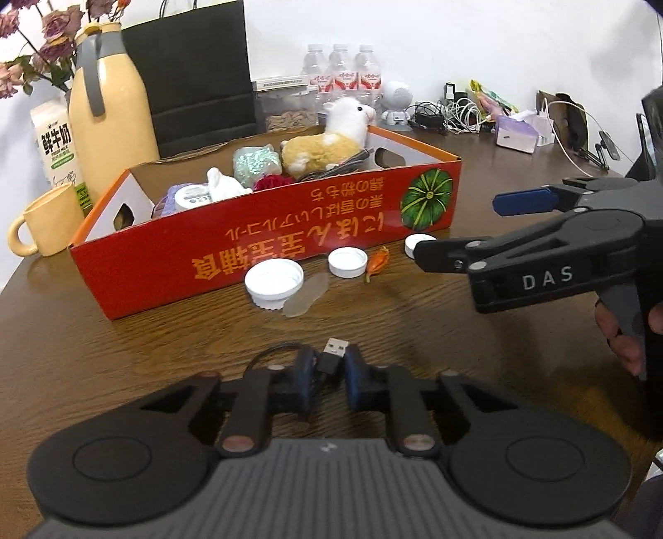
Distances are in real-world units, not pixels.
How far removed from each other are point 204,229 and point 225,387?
0.134 m

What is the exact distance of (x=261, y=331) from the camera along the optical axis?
19.4 centimetres

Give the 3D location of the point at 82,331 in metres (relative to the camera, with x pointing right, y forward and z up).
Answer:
(-0.207, 0.195, -0.046)

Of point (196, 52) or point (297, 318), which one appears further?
point (196, 52)

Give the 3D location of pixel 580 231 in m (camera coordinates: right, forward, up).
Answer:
(0.103, 0.095, 0.019)

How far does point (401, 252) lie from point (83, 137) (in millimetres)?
468

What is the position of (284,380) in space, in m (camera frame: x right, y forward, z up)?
(-0.015, 0.101, -0.035)

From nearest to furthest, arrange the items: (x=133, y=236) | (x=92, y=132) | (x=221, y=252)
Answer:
1. (x=133, y=236)
2. (x=221, y=252)
3. (x=92, y=132)

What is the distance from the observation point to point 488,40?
2.195 feet

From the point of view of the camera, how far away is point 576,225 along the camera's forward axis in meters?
0.102

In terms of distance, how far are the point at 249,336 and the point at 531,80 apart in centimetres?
127.6

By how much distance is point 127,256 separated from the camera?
0.180m

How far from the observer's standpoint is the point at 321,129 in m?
0.404

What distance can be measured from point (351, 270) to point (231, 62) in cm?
49.2

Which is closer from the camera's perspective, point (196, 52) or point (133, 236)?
point (133, 236)

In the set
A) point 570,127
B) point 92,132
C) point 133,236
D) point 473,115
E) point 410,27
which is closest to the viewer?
point 133,236

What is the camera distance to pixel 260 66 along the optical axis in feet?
1.862

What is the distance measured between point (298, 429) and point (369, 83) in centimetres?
72.3

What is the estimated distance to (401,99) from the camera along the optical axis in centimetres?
65.7

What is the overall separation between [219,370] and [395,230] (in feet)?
0.596

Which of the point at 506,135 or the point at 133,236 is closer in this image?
the point at 133,236

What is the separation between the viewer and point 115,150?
1.141 feet

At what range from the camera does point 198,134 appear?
509 mm
